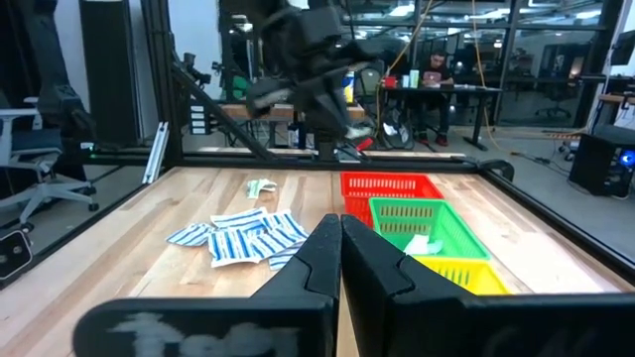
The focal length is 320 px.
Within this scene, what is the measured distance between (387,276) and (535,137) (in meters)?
5.34

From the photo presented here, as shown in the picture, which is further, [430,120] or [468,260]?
[430,120]

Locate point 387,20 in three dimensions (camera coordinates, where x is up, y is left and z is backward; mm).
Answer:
(1992, -915, -4114)

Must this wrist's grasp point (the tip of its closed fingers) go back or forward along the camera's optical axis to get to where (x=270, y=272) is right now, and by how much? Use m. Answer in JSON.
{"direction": "forward", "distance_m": 0.284}

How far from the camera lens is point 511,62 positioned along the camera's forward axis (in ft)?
14.12

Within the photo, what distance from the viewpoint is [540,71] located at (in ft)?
14.08

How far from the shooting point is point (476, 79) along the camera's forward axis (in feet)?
13.98

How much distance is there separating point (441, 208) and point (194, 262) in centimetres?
34.3

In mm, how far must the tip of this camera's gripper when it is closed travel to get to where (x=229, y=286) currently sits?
300

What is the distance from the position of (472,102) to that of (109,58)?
448.0cm

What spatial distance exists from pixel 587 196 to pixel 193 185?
3.28 metres

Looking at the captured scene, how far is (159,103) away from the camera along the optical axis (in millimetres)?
718

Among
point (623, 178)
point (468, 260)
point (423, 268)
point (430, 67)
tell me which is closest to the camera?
point (423, 268)

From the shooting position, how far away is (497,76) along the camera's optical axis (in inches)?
168.97

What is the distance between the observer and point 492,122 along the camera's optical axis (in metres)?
4.50

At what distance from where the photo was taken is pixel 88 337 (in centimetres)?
3.4

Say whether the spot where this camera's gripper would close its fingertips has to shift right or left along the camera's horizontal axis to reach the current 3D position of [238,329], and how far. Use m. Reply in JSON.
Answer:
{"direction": "left", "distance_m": 0.019}

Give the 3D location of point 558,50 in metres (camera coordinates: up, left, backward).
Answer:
(1.661, -3.190, -4.212)

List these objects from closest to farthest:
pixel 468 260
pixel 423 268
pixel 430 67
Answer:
pixel 423 268 → pixel 468 260 → pixel 430 67

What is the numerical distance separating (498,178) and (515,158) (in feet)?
12.07

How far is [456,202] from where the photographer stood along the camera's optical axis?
1.978 ft

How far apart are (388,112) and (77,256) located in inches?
158.62

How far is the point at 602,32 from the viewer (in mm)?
4114

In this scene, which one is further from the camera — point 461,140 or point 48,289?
point 461,140

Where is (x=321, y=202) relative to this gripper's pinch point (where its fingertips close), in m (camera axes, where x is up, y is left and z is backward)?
(-0.030, -0.001, -0.486)

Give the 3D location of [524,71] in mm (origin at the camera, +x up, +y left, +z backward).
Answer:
(1403, -2802, -4307)

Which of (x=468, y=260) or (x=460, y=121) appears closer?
(x=468, y=260)
